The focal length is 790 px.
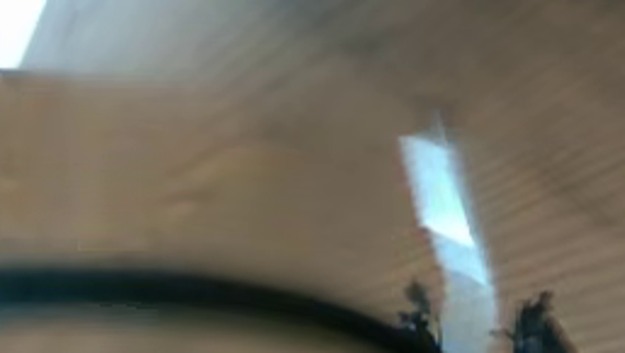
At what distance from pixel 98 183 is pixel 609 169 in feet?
1.611

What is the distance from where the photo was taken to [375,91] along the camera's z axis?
0.281 m

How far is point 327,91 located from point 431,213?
0.276 feet

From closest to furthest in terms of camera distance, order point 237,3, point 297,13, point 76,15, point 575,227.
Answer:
point 575,227
point 297,13
point 237,3
point 76,15

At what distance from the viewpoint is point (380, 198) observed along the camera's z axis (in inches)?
10.85

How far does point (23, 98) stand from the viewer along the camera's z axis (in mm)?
928

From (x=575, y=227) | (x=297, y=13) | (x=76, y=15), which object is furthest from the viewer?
(x=76, y=15)

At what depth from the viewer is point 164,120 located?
49.1 cm

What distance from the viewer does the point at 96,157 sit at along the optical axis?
0.632 metres

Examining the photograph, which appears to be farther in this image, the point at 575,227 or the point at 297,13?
the point at 297,13

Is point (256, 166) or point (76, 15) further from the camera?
point (76, 15)

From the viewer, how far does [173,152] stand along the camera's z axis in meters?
0.474

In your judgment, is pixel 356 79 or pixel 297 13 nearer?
pixel 356 79

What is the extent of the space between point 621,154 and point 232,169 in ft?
0.795

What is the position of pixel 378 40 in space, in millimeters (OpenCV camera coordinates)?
(24, -49, 280)

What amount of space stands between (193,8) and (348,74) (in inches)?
7.27

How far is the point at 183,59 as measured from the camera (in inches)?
18.30

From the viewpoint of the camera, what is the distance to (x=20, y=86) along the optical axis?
3.113 feet

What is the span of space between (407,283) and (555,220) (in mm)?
72

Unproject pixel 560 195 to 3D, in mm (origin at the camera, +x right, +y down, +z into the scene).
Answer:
(64, 5, 199)

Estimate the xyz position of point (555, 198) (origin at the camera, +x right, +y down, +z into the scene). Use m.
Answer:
(0.063, 0.006, 0.200)

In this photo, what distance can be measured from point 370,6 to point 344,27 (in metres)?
0.019

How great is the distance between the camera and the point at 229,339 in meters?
0.390
